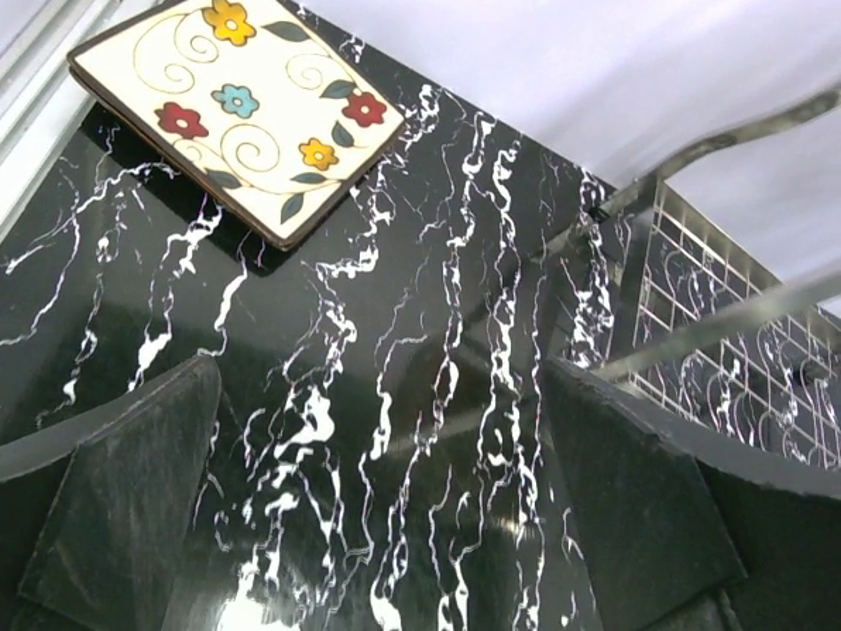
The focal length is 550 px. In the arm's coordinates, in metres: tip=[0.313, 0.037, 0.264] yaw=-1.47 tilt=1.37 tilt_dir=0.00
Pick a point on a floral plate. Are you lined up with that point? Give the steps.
Floral plate: pixel (237, 99)
Going straight down, the gripper lands at: (211, 490)
Offset right in the picture ≈ -0.031 m, ignoring height (the point only appears right of the landing spot because of the viewpoint)
Offset up in the picture ≈ 0.307 m
Picture right, in the arm's axes = (cos(yaw), sin(yaw)) = (cos(-1.47), sin(-1.47)) = (0.101, -0.995)
Picture up, in the arm's axes = (-sin(yaw), cos(yaw)) = (0.995, 0.101)
Move = offset right × picture right + offset up × picture up = -0.031 × (0.101, -0.995) + 0.307 × (0.995, 0.101) = (0.302, 0.062) m
New position = tip + move = (0.313, 0.037) + (0.302, 0.062) = (0.615, 0.099) m
Distance to move = √(0.302² + 0.062²) = 0.308 m
Lined up (within 0.02 m)? 0.308 ≥ 0.02, so no
